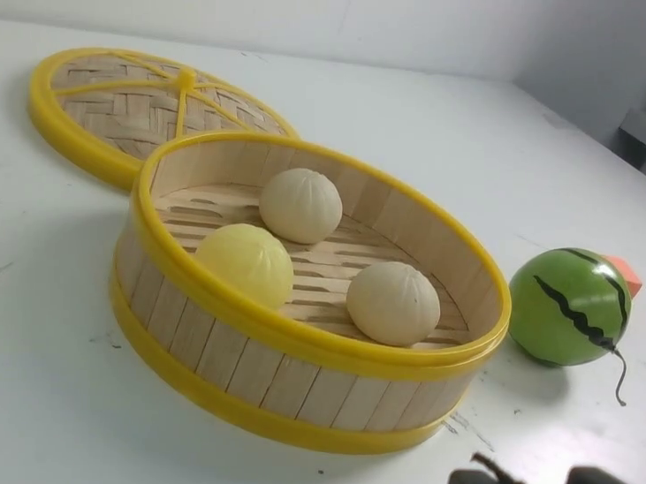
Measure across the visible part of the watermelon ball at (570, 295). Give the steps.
True size ≈ 7.4 cm
Edges: (569, 365), (571, 248)
Size in the image = √((571 - 569)² + (365 - 248)²) = 117 px
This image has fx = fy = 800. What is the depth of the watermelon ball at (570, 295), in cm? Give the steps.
Depth = focal length × true size / size in the image = 800 × 7.4 / 117 = 50.6 cm
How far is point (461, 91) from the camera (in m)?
1.03
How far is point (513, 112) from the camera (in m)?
1.03
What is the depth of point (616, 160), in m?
1.01
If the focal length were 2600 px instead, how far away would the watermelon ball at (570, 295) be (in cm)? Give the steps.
Depth = focal length × true size / size in the image = 2600 × 7.4 / 117 = 164.4 cm
